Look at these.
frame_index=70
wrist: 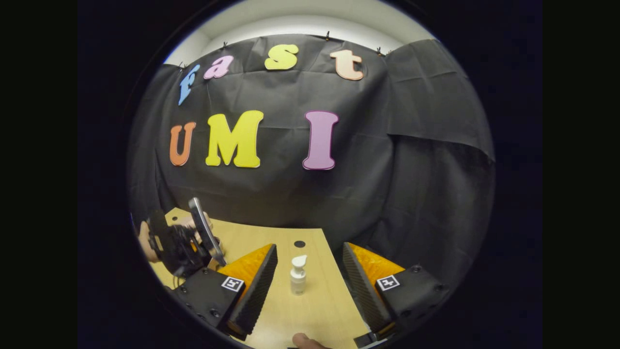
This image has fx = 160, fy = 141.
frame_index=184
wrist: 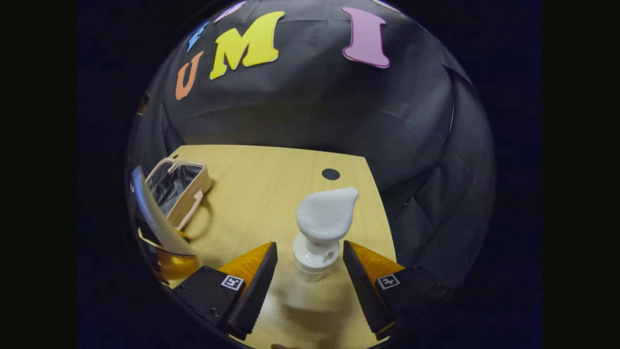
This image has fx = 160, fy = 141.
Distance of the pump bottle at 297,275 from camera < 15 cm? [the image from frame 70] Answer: no
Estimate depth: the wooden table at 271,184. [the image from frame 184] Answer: 42.6 cm
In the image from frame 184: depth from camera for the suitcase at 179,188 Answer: 37.9 cm
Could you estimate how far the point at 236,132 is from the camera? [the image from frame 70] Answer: 68.7 cm
